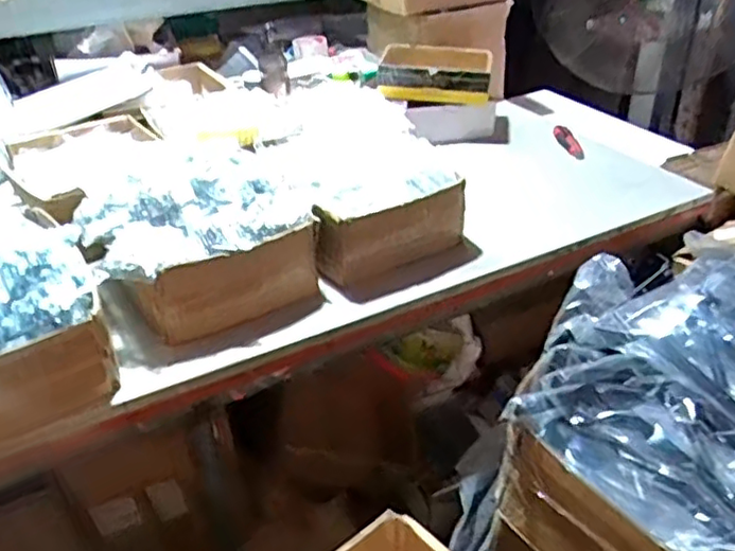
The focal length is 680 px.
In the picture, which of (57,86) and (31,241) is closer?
(31,241)

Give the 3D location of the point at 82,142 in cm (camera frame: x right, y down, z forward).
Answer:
(-54.7, -25.5, 130.8)

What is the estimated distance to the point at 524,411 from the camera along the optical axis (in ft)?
2.821

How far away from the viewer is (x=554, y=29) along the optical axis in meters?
2.288

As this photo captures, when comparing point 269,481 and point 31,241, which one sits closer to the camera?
point 31,241

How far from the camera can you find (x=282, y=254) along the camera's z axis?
100.0 cm

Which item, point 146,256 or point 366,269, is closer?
point 146,256

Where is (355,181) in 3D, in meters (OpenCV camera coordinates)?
(-0.019, -0.151, 1.100)

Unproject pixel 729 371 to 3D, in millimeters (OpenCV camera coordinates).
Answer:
(462, 123, 873)

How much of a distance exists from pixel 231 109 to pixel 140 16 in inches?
14.31

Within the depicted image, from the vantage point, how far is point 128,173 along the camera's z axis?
1027mm

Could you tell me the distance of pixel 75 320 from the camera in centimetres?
80.6

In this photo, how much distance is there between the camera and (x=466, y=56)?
1.543 metres

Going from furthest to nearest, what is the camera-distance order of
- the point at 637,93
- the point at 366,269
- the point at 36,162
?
1. the point at 637,93
2. the point at 36,162
3. the point at 366,269

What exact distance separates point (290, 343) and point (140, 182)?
315 millimetres

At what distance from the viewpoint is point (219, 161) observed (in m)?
1.018

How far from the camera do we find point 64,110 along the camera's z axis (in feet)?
4.611

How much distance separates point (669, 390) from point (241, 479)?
2.792 feet

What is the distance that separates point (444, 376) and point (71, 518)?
31.40 inches

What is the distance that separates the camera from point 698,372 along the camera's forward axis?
2.878ft

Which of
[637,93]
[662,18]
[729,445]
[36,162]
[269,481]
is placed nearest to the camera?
[729,445]

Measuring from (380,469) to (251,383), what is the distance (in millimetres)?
535

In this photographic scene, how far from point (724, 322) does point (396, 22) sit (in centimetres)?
108.4
